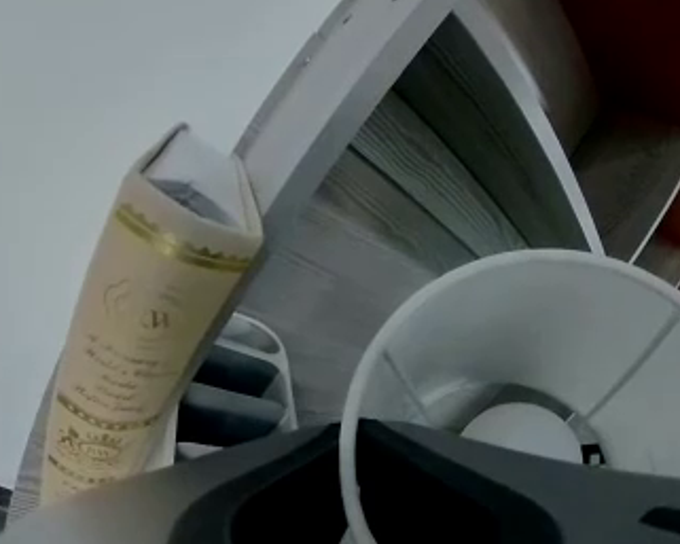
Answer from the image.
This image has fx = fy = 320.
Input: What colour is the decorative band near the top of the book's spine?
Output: Gold
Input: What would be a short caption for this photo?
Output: Decorated book near a lampshade
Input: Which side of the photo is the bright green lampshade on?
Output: Right side, but it's white
Input: Is the distance from the camera to the spot at pixel (615, 153) smaller than the distance from the camera to the spot at pixel (195, 92)? Yes or no?
Output: no
Input: Work out which of the spot at pixel (174, 115) and the cream printed tube near (140, 329) is closer to the camera.
Output: the cream printed tube near (140, 329)
Input: How far off is the spot at pixel (299, 45) from whoever took this picture?
Output: 20 centimetres
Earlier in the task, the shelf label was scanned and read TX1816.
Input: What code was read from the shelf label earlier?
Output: The shelf label read TX1816.
